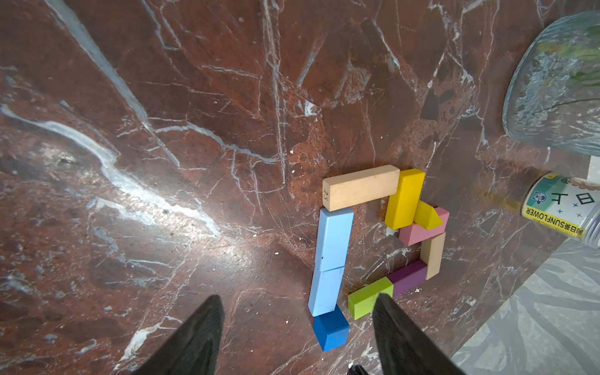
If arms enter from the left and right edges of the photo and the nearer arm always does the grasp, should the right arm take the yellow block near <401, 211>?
yes
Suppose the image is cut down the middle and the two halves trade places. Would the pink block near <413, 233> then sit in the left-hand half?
yes
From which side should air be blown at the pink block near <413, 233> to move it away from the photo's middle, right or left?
left
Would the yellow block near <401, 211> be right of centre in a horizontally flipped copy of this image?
no
